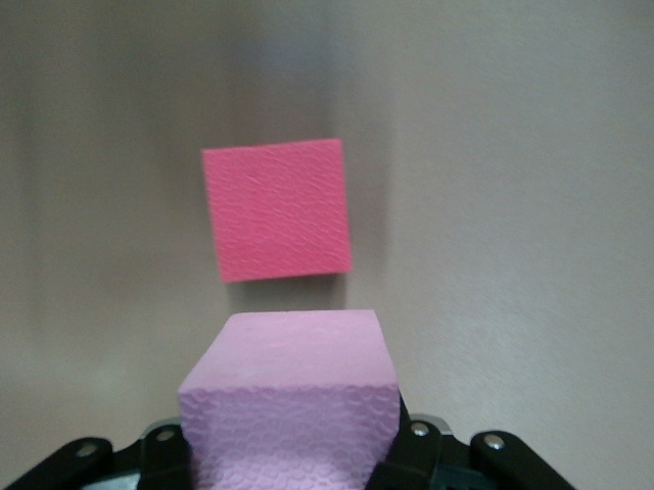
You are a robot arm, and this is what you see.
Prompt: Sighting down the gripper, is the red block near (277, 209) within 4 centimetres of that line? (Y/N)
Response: N.

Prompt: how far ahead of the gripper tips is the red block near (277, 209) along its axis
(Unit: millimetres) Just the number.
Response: 21

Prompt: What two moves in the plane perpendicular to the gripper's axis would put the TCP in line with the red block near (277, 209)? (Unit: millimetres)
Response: left: 12, up: 74

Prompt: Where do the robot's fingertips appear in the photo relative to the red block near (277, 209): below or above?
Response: Below.

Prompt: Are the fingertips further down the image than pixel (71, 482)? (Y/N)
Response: N.

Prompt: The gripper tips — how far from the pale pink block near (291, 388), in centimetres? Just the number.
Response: 5.8

